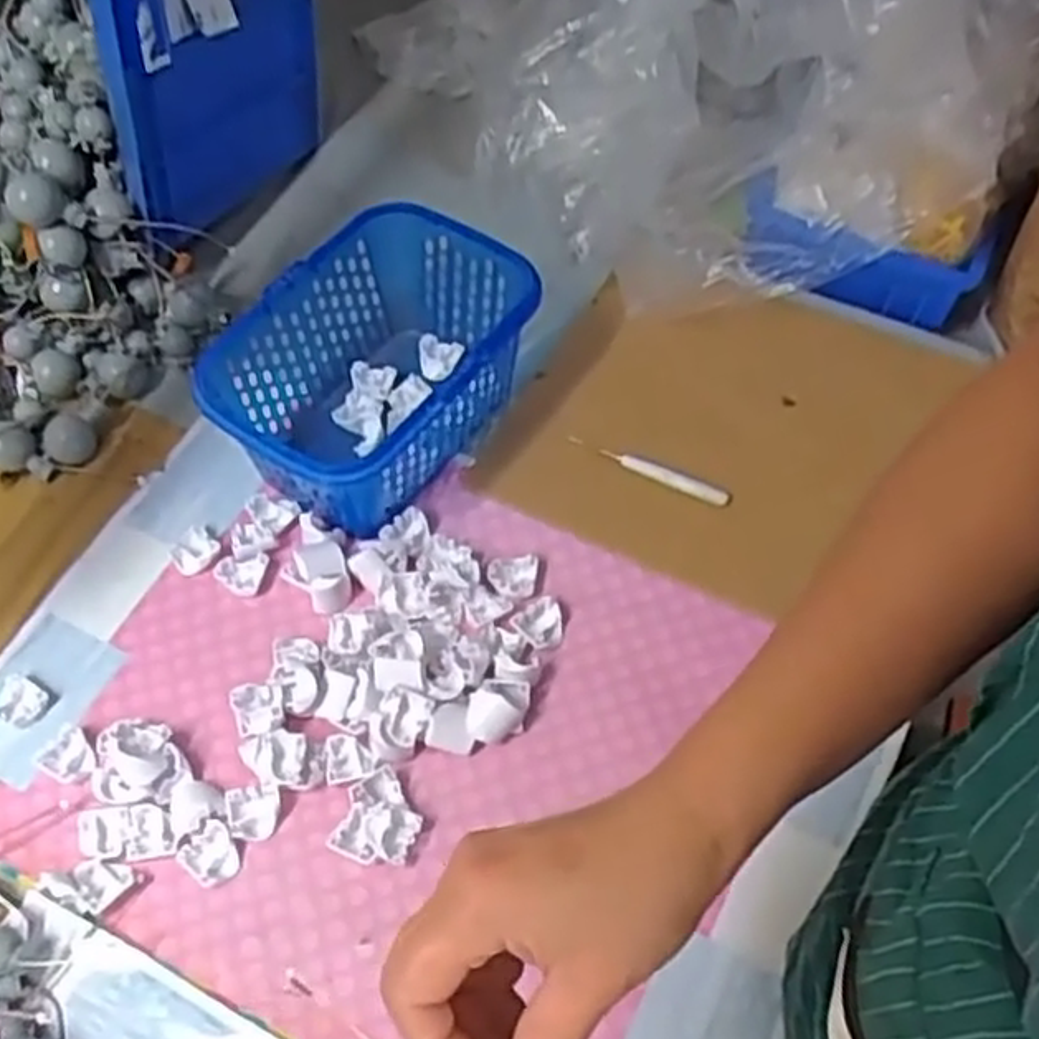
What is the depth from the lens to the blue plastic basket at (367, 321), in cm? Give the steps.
Edges: (263, 478), (505, 245)
Real span parallel to the image plane ≈ 23.7 cm
Span in the image = √((505 - 263)² + (478 - 245)²) = 336 px
Focal length ≈ 1080 px
Distance = focal length · real span / span in the image = 1080 · 23.7 / 336 = 76.2 cm
